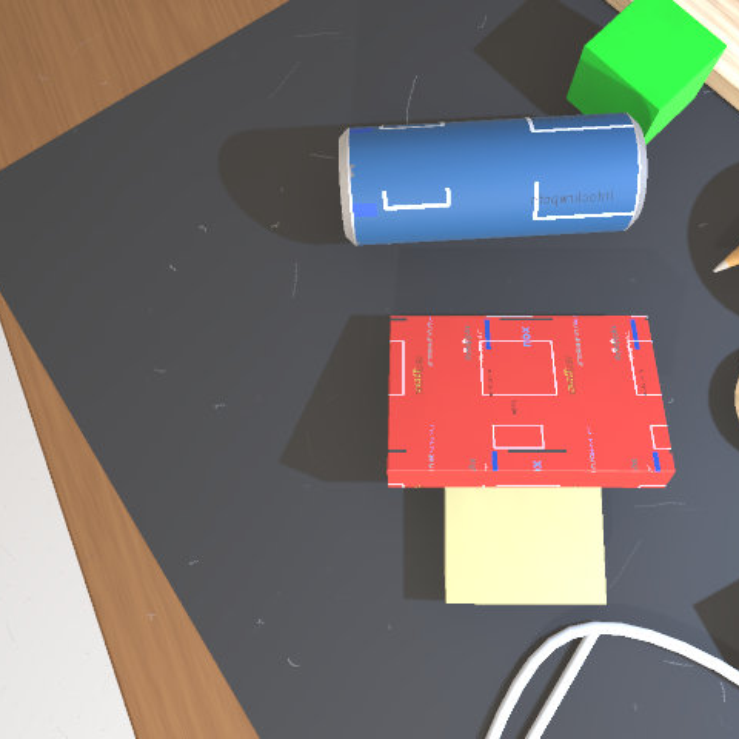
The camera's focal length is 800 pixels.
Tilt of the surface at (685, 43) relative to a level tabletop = 0°
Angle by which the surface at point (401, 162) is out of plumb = 86°
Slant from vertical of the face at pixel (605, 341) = 71°
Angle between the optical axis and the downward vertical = 12°
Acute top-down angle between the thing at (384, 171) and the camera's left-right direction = 2°
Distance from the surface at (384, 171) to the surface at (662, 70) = 135 mm
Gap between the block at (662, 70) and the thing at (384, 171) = 6 mm
